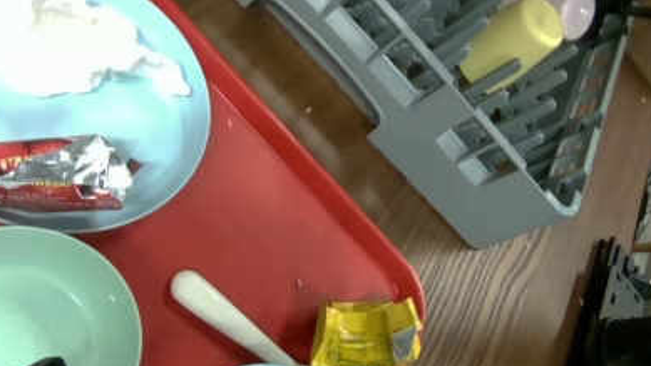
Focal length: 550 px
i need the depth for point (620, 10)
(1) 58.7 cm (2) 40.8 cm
1
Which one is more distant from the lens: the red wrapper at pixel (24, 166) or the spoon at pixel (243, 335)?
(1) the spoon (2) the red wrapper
1
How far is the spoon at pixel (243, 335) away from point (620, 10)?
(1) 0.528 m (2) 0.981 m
1
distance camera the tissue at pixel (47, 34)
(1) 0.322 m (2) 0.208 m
1
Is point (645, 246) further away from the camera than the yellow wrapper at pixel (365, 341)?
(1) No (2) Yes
2
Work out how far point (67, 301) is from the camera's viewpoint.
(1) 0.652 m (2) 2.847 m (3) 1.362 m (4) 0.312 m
4
